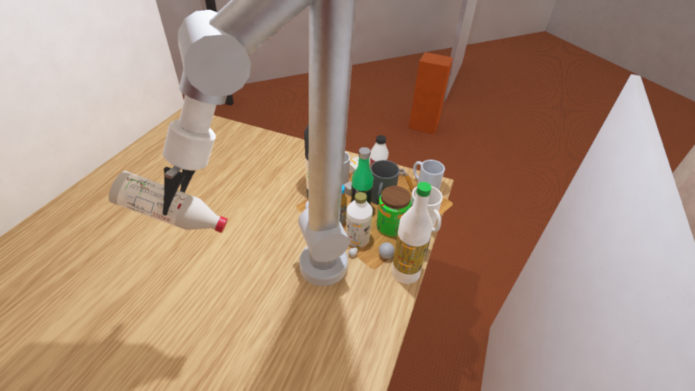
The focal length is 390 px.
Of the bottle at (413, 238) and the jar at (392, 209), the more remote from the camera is the jar.
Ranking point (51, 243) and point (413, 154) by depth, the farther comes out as point (413, 154).
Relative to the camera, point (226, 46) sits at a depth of 56.8cm.
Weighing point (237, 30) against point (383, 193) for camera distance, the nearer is point (237, 30).
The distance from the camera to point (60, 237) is 108.6cm.
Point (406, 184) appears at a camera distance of 129.6cm.
